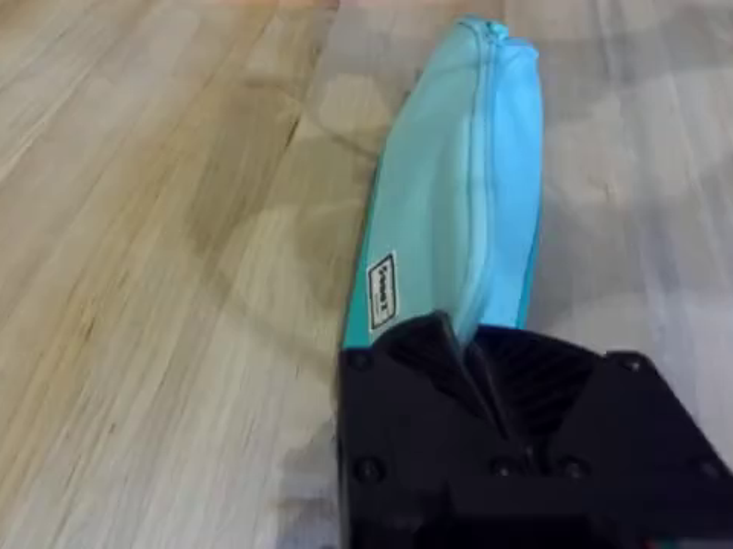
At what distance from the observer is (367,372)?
0.13 metres

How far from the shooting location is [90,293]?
262 mm

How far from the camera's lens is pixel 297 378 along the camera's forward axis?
0.26m

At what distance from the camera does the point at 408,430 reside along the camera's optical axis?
0.376ft

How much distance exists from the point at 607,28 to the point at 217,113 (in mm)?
368

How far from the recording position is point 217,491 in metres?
0.22

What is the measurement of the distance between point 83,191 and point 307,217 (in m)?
0.12

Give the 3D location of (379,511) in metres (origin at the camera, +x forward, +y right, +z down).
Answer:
(0.097, 0.002, 0.041)

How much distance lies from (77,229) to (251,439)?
0.477 ft

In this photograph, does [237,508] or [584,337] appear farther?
[584,337]

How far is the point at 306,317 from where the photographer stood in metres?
0.28

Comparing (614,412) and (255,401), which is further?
(255,401)

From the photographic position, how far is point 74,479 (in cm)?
21.5

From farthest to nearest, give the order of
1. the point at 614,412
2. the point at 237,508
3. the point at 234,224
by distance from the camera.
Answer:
1. the point at 234,224
2. the point at 237,508
3. the point at 614,412

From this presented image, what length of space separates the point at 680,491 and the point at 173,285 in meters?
0.23

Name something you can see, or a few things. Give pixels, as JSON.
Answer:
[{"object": "bag", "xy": [451, 182]}]

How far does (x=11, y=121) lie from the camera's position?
315mm

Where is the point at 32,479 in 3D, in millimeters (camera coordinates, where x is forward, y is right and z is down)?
(212, -132, 81)
